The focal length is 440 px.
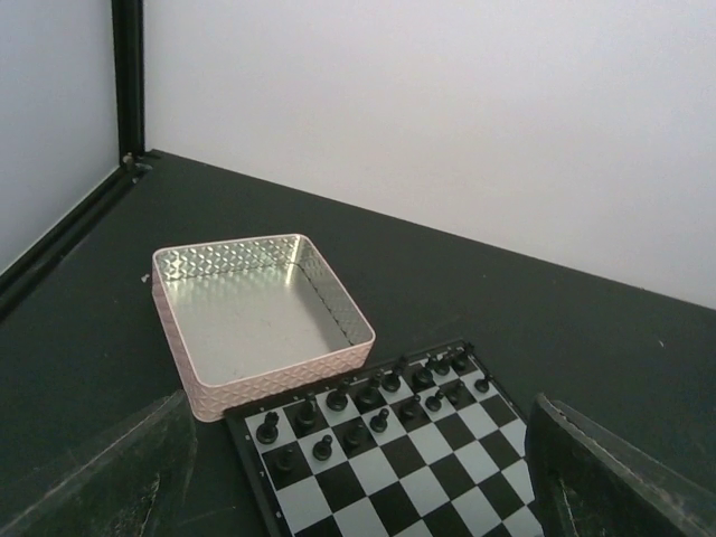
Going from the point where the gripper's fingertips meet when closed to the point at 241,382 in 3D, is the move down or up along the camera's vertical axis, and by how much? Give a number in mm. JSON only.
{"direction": "down", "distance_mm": 55}

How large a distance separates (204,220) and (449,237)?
377 millimetres

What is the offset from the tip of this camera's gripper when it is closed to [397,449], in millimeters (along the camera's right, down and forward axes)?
(32, 120, 280)

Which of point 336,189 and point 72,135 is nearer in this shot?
point 72,135

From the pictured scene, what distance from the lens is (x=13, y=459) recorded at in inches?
11.92

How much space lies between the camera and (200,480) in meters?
0.33

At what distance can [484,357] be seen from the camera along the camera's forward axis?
518mm

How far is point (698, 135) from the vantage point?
0.64m

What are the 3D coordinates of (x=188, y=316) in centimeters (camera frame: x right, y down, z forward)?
(-17.1, 4.4, 43.6)

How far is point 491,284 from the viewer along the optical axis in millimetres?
642

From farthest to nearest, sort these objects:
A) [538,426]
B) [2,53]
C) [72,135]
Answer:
[72,135], [2,53], [538,426]

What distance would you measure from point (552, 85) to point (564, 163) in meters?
0.13

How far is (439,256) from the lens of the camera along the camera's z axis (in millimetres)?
661

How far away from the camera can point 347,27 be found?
569mm

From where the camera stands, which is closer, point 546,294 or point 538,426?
point 538,426

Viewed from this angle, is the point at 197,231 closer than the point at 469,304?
Yes

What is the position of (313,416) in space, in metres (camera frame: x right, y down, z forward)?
(-0.038, 0.121, 0.366)

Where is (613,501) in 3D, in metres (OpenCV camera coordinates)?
(0.037, 0.034, 0.064)

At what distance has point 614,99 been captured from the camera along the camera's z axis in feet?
2.00

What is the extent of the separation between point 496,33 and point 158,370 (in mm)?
562

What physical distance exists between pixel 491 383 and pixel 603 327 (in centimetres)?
28.0

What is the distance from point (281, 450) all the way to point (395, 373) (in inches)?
4.83

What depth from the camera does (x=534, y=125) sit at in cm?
63.8

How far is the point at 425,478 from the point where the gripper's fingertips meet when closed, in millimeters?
306

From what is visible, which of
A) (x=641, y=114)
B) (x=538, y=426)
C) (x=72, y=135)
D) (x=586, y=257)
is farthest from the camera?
(x=586, y=257)

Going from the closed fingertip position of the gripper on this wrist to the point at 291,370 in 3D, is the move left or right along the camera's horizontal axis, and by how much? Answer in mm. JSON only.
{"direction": "left", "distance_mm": 59}

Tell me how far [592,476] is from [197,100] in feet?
2.27
